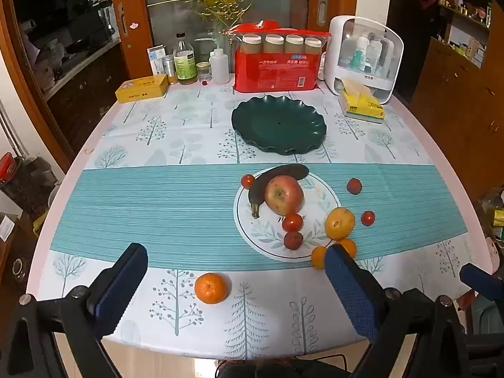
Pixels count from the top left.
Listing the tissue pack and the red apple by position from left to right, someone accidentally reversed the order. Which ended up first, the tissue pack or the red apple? The tissue pack.
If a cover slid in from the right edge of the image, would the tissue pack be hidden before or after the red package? Before.
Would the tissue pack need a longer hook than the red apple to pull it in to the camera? Yes.
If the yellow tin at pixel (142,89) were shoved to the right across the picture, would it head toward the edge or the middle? The middle.
